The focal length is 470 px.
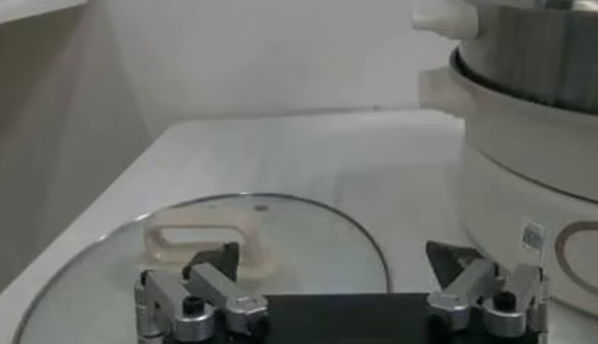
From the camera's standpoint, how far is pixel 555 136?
27.4cm

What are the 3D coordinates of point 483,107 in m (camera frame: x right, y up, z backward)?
(0.128, 0.045, -0.320)

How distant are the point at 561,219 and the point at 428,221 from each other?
153 mm

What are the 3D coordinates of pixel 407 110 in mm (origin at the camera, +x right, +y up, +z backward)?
(162, 92, -691)

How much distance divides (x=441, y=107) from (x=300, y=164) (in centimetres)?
25.0

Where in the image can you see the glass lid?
[308,247]

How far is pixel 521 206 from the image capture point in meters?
0.317

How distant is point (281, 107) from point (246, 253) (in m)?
0.406

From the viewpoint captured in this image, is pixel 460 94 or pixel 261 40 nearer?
pixel 460 94

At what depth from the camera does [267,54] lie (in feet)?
2.285

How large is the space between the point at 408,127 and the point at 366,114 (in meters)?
0.082

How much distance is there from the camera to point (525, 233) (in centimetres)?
32.1

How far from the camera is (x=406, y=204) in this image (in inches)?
18.50

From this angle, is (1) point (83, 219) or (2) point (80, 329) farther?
(1) point (83, 219)

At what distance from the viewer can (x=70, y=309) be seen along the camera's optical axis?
38.1cm

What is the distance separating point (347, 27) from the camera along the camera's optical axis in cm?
66.2

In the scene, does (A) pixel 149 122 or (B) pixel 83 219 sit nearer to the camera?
(B) pixel 83 219

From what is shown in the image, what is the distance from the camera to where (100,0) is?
0.695m
